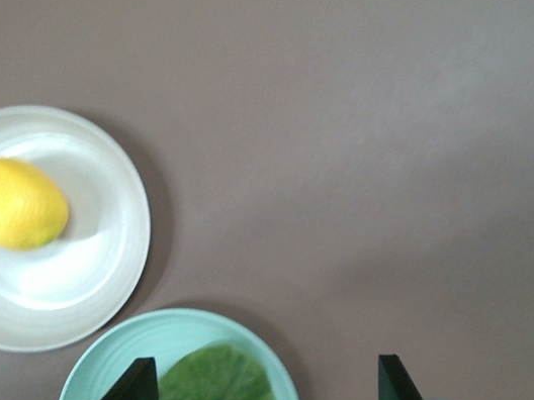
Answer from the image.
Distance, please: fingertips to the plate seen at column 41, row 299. around 25.8 cm
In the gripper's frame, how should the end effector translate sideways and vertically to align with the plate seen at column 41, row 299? left by 20.0 cm, then down by 2.5 cm
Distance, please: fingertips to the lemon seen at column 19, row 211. around 22.7 cm
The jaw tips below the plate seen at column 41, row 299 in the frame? yes
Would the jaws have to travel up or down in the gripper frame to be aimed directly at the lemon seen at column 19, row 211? up
